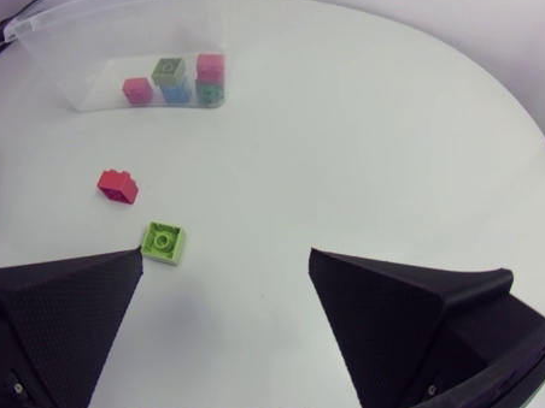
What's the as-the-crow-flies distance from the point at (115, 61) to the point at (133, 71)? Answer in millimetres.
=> 25 millimetres
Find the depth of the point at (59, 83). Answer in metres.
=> 0.251 metres
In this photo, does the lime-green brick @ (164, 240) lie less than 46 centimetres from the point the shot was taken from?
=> Yes
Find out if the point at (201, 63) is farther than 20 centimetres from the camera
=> Yes
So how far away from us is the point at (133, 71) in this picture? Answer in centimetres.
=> 25.1 centimetres
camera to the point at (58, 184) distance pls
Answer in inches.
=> 10.3 inches
